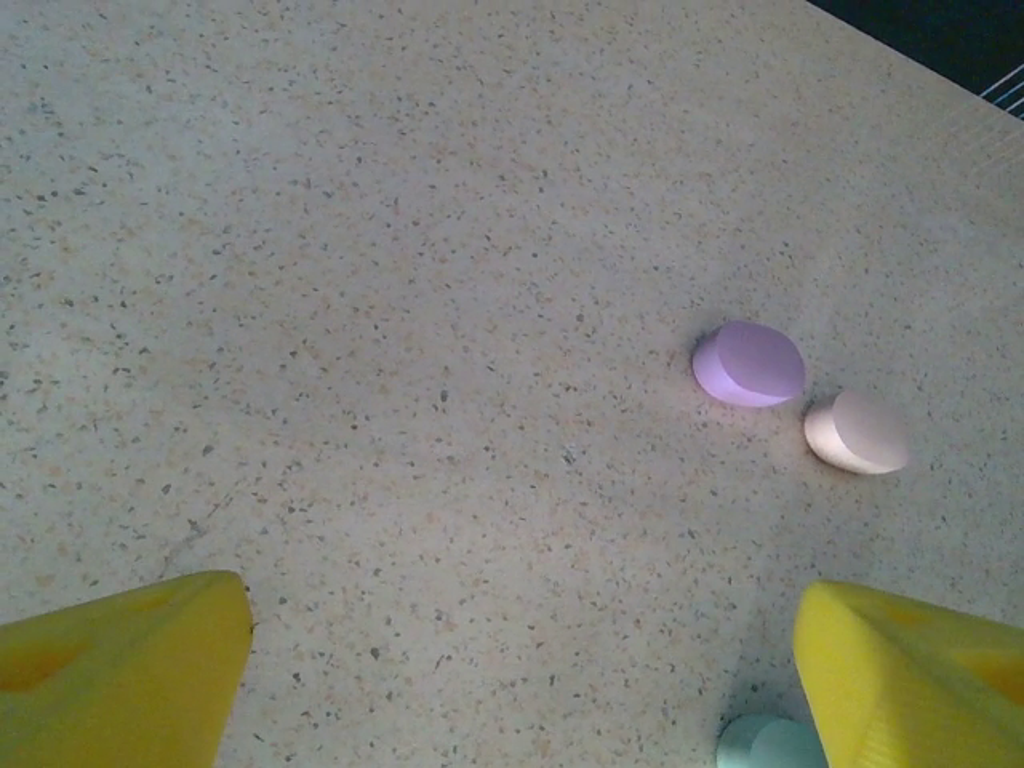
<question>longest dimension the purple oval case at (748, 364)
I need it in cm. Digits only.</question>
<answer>6.1</answer>
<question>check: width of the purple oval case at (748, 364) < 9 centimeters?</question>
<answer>yes</answer>
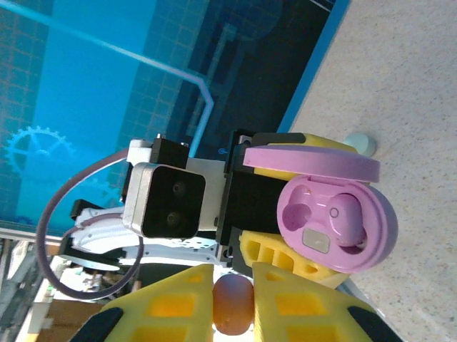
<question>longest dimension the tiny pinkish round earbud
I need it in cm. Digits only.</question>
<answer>2.1</answer>
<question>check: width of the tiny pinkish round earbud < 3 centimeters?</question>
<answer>yes</answer>
